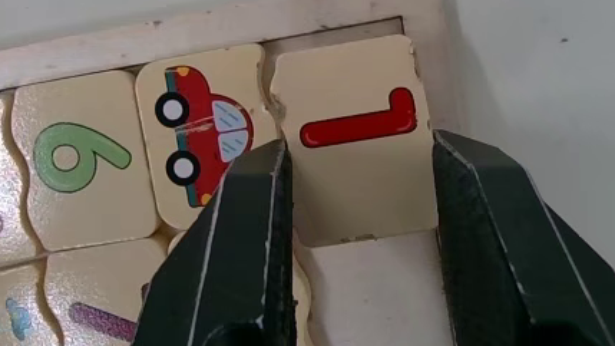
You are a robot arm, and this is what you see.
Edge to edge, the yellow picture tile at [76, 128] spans 2.5 centimetres.
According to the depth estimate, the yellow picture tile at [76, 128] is 11.5 centimetres from the camera.
